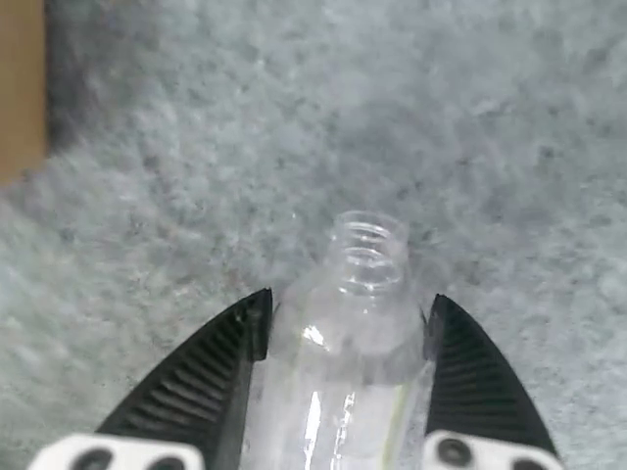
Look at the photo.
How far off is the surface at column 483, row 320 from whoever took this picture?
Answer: 13.9 cm
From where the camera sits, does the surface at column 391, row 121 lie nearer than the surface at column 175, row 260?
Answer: yes
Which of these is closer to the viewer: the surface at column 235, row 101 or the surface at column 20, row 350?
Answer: the surface at column 235, row 101
